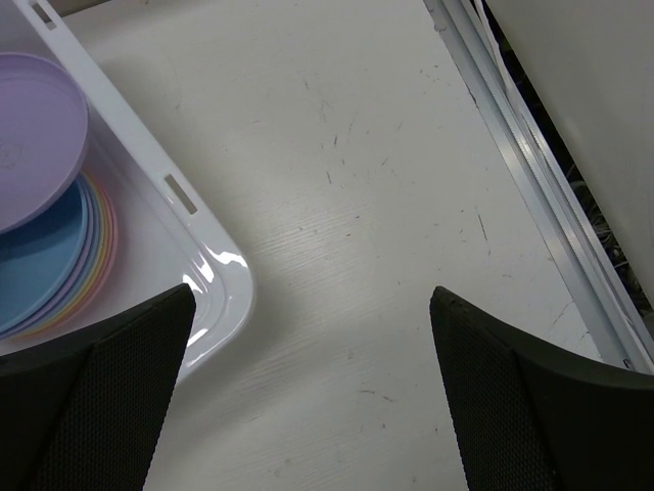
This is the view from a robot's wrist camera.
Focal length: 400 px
Would the surface at (12, 202) be more than 25cm from the camera in this shot?
Options: No | Yes
=> Yes
Check which of the surface at (106, 323) and the surface at (411, 269) is farther from the camera.
Options: the surface at (411, 269) | the surface at (106, 323)
=> the surface at (411, 269)
Between the surface at (506, 19) and the surface at (493, 413), which is further from where the shot was taken?
Options: the surface at (506, 19) | the surface at (493, 413)
=> the surface at (506, 19)
I'm trying to tell which is farther from the camera, the surface at (313, 412) or the surface at (465, 73).
Options: the surface at (313, 412) | the surface at (465, 73)
=> the surface at (465, 73)
How far is the surface at (12, 202) from the surface at (506, 19)?
Options: 202cm | 89cm | 59cm | 134cm
=> 59cm
How far would I have to move to get from the surface at (106, 323) to the surface at (411, 269) in a straight line?
Options: 71cm | 35cm
=> 35cm
